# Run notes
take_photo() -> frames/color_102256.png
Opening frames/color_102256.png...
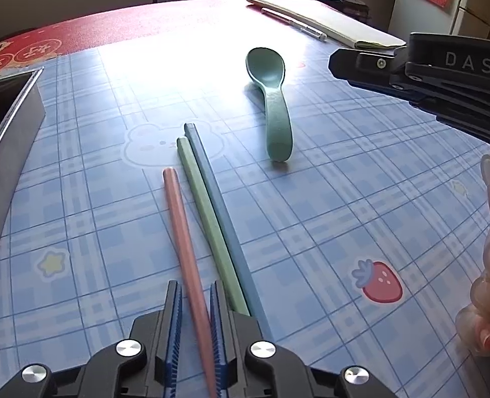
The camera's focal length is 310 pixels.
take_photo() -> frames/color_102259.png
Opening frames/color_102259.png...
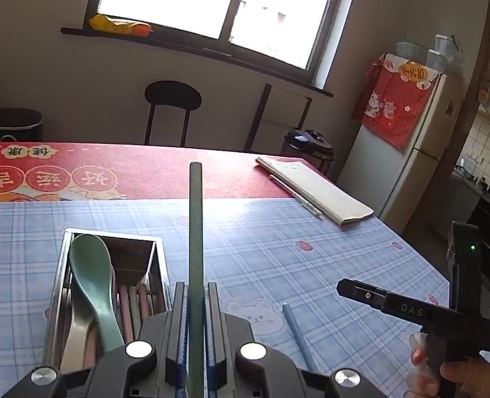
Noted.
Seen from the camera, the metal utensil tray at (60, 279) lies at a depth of 0.204 meters.
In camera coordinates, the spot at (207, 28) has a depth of 1.374 meters.
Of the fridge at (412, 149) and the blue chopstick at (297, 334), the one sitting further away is the fridge.
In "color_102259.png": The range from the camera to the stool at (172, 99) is 1.233 meters.
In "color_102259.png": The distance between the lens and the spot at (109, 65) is 1.074 meters.
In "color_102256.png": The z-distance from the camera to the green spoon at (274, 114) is 0.201 meters.
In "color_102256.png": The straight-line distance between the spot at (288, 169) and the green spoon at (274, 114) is 0.039 meters.
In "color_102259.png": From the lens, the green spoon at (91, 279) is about 0.227 meters away.
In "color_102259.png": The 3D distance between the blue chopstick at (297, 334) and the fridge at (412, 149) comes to 1.741 meters.
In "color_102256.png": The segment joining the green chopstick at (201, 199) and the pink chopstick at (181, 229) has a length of 0.020 meters.
